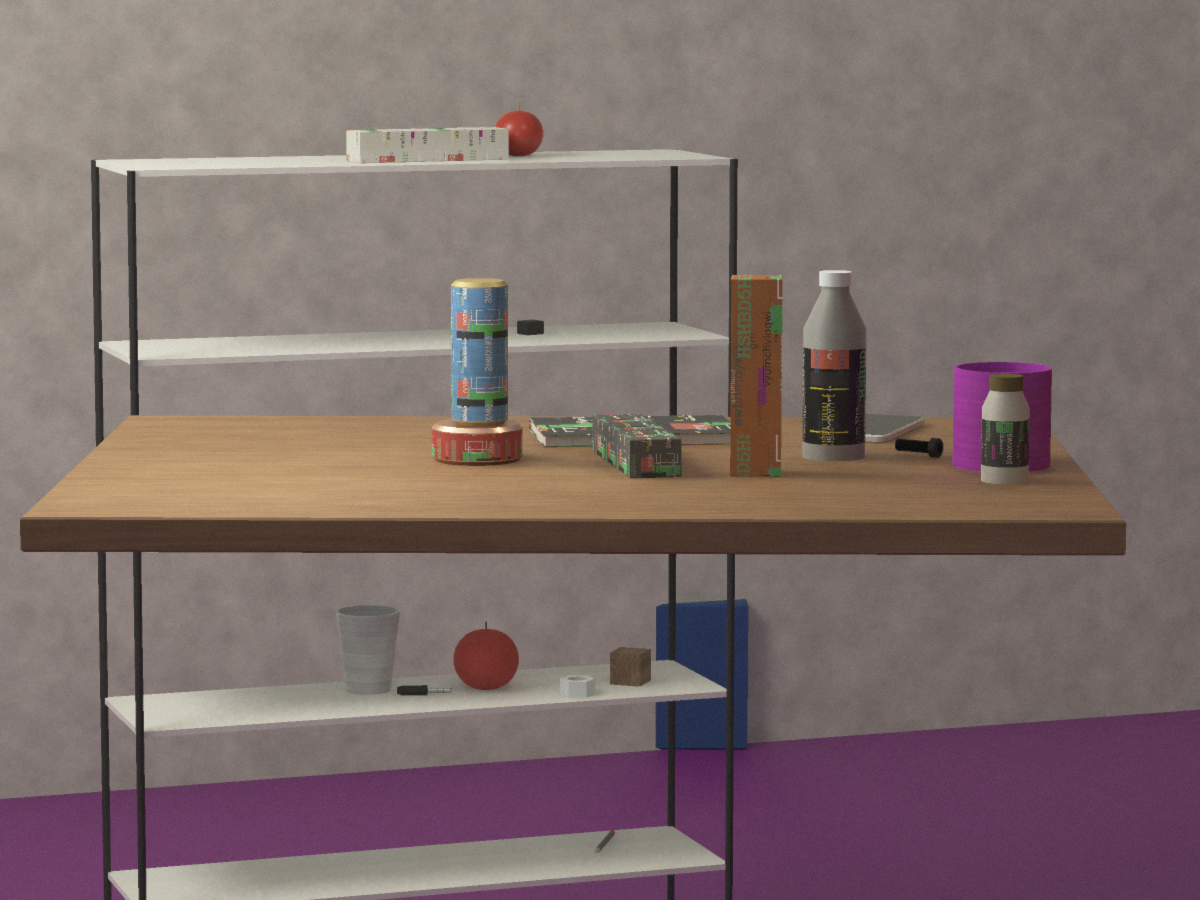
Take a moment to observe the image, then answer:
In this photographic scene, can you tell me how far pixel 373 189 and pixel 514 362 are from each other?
38.4 cm

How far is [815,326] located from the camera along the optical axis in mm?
3437

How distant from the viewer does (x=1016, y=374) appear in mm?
3320

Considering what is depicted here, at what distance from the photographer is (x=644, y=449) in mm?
3332

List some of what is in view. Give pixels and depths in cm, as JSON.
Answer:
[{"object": "bottle", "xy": [1005, 431], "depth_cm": 329.7}, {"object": "can", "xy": [477, 443], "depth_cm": 340.4}]

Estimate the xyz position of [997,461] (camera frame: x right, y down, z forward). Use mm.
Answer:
(357, 10, 3302)

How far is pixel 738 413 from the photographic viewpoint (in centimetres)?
333.8

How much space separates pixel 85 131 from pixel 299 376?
0.538 m

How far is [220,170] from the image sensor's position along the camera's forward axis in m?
4.334

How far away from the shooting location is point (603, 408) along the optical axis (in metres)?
6.253

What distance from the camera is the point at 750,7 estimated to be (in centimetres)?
624.5

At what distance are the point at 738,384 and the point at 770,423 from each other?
0.151 ft

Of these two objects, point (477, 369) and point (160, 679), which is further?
point (160, 679)

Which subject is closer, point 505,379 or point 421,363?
point 505,379

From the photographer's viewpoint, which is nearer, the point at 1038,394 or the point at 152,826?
the point at 1038,394

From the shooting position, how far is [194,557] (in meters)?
6.053

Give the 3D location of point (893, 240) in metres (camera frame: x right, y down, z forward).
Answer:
(0.510, -0.364, 6.388)

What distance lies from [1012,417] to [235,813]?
2844mm
